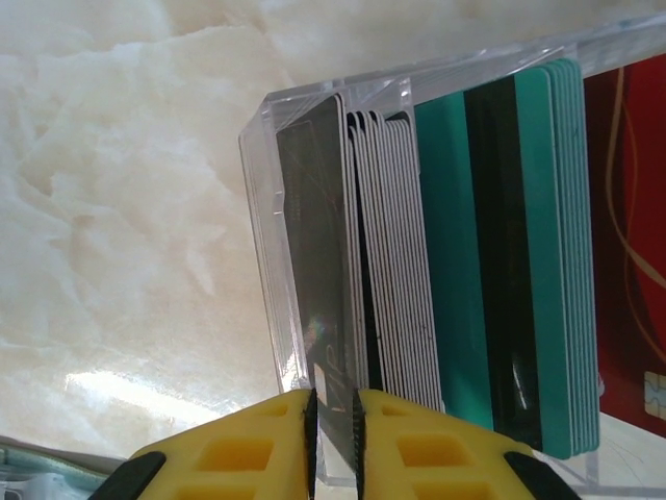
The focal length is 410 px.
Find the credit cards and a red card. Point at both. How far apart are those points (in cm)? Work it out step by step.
Credit cards: at (489, 261), depth ≈ 9.6 cm
Red card: at (624, 207), depth ≈ 9.2 cm
Gap across the image ≈ 3.2 cm
Depth gap = 9.6 - 9.2 = 0.4 cm
Distance = √(gap across the image² + depth gap²) = √(3.2² + 0.4²) = 3.2 cm
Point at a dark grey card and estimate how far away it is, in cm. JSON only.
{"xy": [317, 261], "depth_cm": 10.7}
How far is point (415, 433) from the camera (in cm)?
6.9
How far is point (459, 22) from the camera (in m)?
0.14
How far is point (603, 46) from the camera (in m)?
0.13
